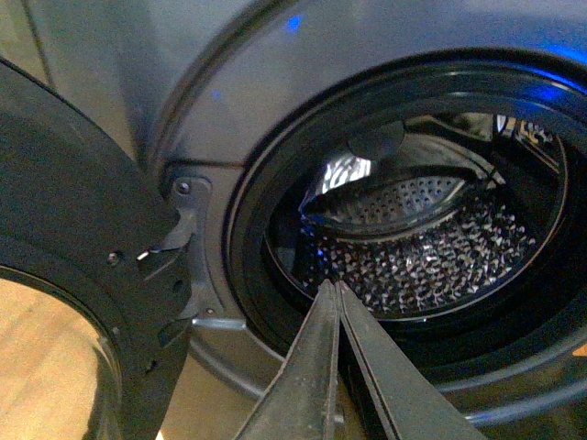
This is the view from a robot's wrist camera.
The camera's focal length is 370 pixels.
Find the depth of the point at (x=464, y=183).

Approximately 78.4 cm.

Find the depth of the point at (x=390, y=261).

Approximately 74.6 cm.

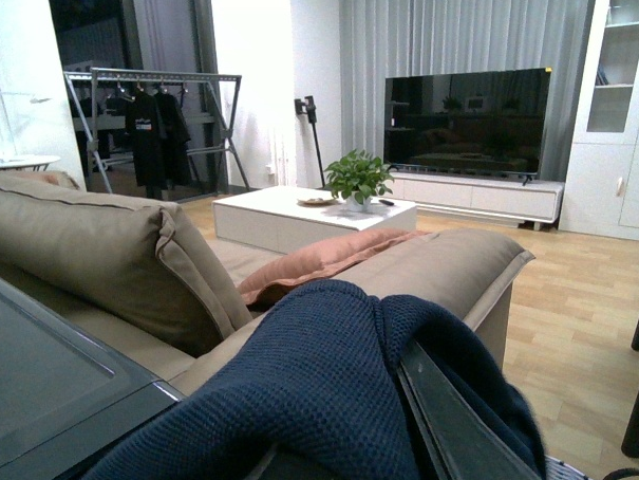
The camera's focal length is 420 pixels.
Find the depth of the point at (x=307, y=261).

Approximately 102.5 cm.

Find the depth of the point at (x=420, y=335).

Approximately 8.7 cm.

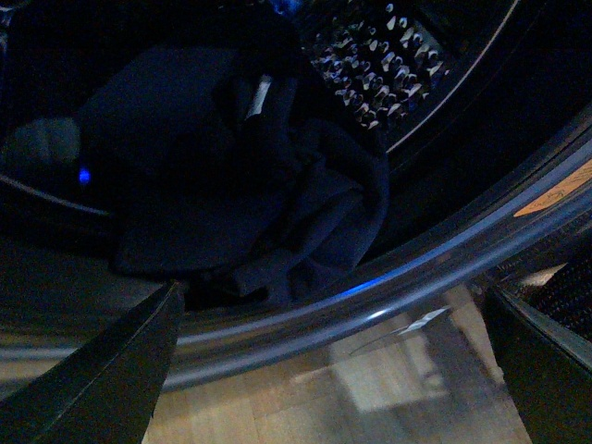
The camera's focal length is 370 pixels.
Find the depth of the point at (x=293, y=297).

Approximately 25.7 cm.

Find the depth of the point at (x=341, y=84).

Approximately 50.0 cm.

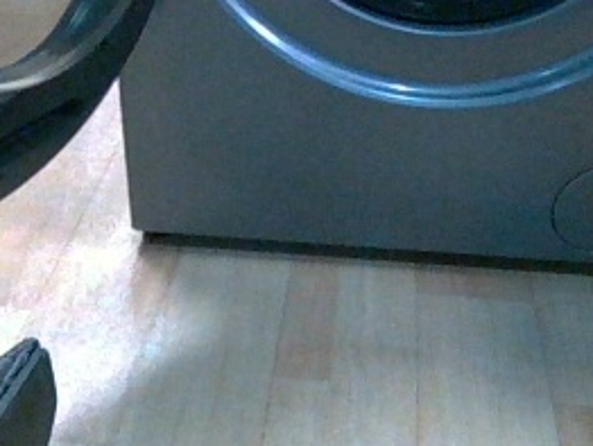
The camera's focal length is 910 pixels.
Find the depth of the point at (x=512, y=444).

Approximately 80.7 cm.

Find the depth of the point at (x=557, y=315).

Approximately 95.7 cm.

